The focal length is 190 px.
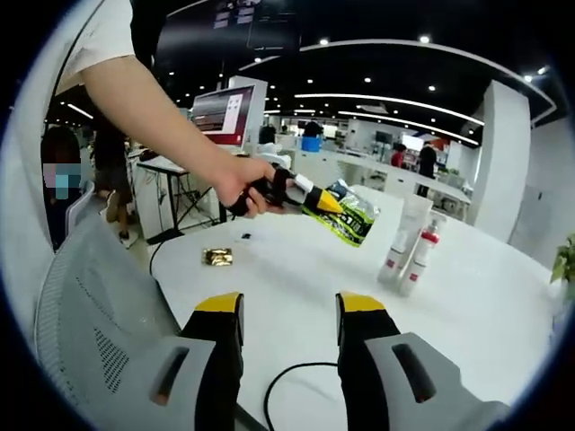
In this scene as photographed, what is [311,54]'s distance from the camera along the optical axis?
110.11 inches

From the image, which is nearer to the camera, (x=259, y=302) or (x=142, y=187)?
(x=259, y=302)

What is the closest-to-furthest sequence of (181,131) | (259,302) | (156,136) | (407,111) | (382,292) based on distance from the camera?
(156,136) → (181,131) → (259,302) → (382,292) → (407,111)

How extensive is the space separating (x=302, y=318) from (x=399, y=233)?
0.237 meters

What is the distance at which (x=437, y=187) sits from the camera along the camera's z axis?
6.283 feet

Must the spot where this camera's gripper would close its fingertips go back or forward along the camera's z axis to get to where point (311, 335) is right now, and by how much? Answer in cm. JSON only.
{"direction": "forward", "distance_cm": 10.3}

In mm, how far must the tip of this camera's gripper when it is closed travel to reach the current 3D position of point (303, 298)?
197

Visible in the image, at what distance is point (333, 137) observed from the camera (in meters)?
5.208

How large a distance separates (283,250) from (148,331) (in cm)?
33.3

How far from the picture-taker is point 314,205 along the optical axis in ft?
1.003

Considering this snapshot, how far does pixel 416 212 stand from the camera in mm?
302

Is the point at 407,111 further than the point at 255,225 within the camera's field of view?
Yes

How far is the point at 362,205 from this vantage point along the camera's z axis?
0.352 m

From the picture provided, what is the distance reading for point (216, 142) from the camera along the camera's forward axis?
611 millimetres

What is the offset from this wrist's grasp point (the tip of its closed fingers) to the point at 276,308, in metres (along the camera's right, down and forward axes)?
(-0.032, 0.099, 0.148)

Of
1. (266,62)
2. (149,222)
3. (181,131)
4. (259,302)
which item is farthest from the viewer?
(266,62)

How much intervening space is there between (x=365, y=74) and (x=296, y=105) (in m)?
2.488

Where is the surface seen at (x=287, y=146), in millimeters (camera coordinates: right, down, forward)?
(-43, -1245, 3488)

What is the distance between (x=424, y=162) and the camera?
11.302 feet

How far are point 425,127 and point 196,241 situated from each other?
6.694 meters

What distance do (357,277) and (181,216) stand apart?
218.4 cm

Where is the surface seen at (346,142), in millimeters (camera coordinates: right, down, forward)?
(1651, -2019, 5081)

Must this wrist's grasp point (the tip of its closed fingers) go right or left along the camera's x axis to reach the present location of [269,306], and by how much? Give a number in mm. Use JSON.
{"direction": "left", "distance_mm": 44}

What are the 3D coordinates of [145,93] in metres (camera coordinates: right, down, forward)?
(-0.182, -0.150, 0.153)

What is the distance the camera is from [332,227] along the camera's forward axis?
30.2 cm

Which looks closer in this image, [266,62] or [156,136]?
[156,136]

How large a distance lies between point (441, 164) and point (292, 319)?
21.302 ft
